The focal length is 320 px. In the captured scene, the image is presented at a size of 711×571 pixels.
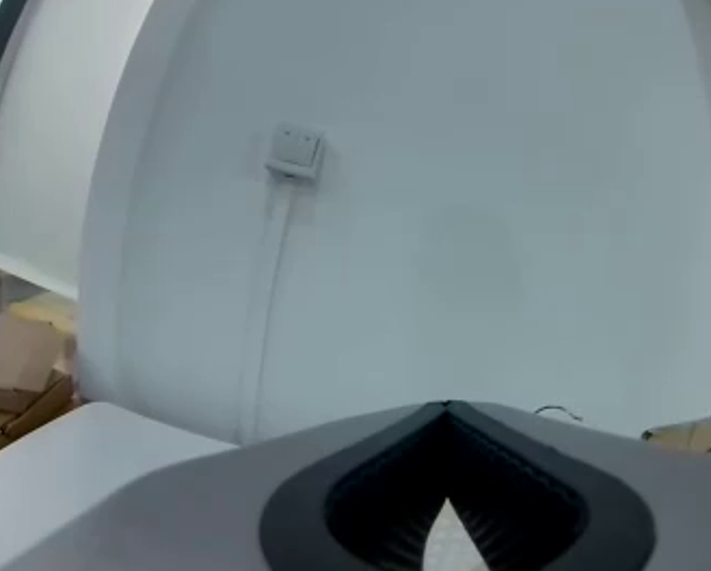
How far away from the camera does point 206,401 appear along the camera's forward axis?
2.128ft

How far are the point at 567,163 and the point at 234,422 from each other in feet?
2.906

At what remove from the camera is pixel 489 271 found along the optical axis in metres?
0.610

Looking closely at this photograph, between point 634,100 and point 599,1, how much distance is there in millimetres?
291

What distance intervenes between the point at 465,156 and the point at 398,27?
296 millimetres

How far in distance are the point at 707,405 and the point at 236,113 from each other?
166.5 centimetres

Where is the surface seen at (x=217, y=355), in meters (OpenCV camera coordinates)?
(-0.265, 0.134, 0.634)

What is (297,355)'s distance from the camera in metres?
0.637

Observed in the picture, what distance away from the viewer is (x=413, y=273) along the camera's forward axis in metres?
0.610

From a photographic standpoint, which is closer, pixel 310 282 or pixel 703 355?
pixel 310 282

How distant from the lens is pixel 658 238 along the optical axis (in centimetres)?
60.5

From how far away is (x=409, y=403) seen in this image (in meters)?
0.653

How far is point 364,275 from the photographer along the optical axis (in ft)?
2.005

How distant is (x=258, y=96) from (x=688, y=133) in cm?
111.8

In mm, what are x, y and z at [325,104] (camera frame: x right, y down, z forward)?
(-68, -325, 556)

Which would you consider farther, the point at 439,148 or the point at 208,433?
the point at 208,433

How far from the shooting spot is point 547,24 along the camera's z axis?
511 millimetres

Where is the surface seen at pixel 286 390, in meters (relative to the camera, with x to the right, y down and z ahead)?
(-0.138, 0.203, 0.649)

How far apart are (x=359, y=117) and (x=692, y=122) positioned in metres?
0.969

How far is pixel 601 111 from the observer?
546mm
